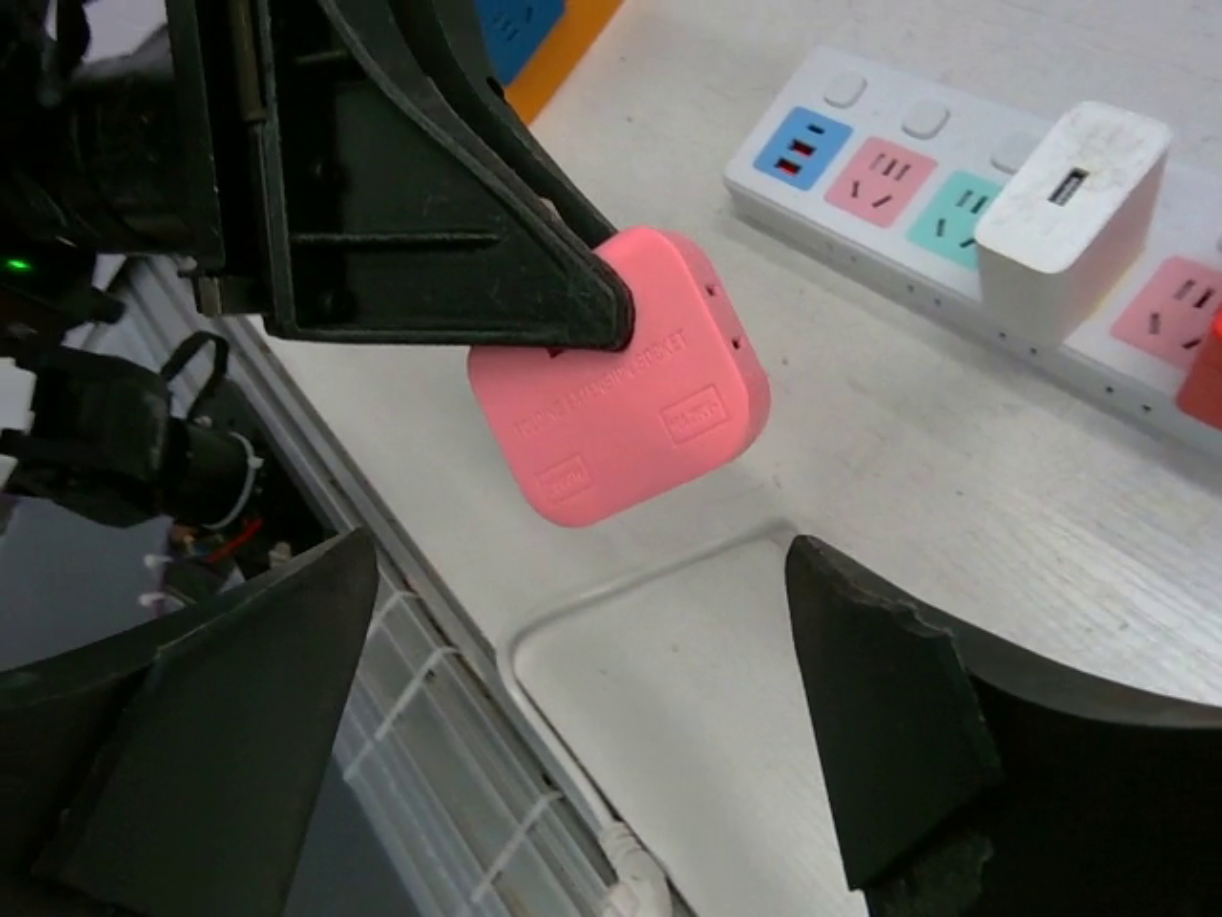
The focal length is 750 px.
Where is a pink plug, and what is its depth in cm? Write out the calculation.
Position in the image: (621, 383)
Edges: (494, 435), (736, 317)
Size in pixels = √((736 − 494)² + (435 − 317)²) = 269 px
Real size ≈ 6.6 cm
Depth = focal length × real size / size in pixels = 750 × 6.6 / 269 = 18.4 cm
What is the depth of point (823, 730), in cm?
12.5
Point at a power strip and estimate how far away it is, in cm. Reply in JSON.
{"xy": [863, 119], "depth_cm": 32.3}
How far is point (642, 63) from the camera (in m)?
0.440
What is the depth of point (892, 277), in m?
0.312
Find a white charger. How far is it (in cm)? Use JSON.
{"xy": [1070, 191], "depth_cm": 22.1}
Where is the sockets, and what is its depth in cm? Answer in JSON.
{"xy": [892, 182], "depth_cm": 30.9}
